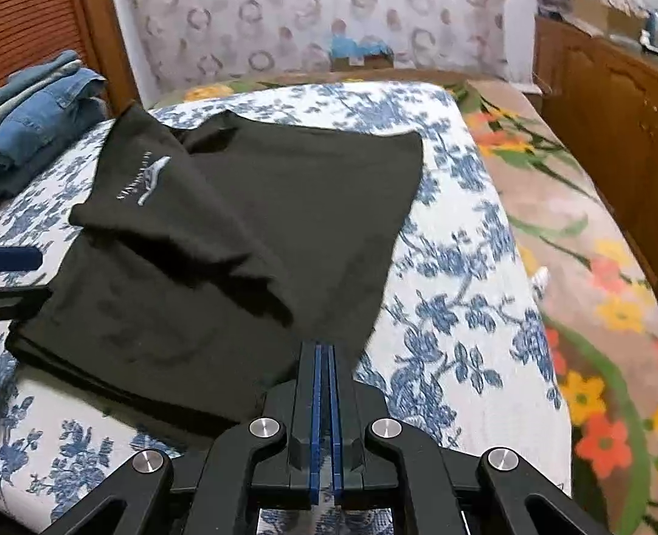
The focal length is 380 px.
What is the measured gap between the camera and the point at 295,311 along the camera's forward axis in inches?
7.31

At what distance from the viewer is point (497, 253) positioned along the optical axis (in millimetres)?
205

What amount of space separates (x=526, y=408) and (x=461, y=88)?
4.353ft

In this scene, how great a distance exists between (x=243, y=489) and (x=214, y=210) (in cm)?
18.7

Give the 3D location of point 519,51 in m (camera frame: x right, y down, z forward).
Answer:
(1.080, -1.204, 1.715)

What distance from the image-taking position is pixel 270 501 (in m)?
0.068

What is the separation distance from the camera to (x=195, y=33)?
184.7cm

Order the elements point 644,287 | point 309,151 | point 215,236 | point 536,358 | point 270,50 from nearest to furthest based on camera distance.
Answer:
point 536,358, point 215,236, point 309,151, point 644,287, point 270,50

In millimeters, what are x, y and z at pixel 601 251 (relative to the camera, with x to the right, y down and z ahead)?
(496, -28, 569)

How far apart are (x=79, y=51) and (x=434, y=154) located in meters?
1.389

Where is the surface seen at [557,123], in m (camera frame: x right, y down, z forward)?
(1.157, -0.720, 1.584)

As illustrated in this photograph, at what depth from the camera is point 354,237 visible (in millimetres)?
227

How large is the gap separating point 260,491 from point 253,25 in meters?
2.260

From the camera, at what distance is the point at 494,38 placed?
1.673 m

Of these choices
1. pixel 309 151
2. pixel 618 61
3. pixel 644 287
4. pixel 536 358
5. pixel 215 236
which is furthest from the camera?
pixel 618 61

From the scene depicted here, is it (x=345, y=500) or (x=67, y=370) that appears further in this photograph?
(x=67, y=370)

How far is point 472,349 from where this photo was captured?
0.539ft

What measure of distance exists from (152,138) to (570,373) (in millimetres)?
539

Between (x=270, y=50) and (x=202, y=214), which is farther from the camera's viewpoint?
(x=270, y=50)

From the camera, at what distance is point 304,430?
0.262 feet

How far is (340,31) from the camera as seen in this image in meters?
1.797

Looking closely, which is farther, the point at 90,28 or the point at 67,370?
the point at 90,28

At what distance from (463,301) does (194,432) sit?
14.1cm
